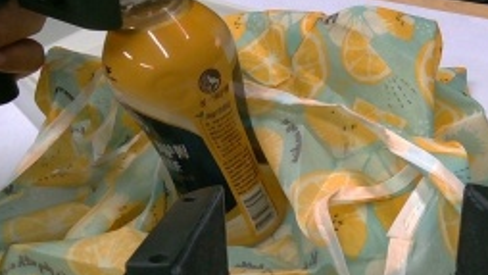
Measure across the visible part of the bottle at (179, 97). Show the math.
Real span ≈ 5.1 cm
Opposite edges: (133, 113), (241, 77)
Span in pixels = √((241 - 133)² + (113 - 77)²) = 114 px
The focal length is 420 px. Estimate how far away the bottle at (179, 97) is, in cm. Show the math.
Distance from the camera = focal length × real span / span in pixels = 420 × 5.1 / 114 = 18.8 cm
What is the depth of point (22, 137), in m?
0.400
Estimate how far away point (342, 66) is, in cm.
21.7
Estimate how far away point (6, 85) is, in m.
0.225
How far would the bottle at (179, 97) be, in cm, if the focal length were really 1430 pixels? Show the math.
Distance from the camera = focal length × real span / span in pixels = 1430 × 5.1 / 114 = 64.0 cm
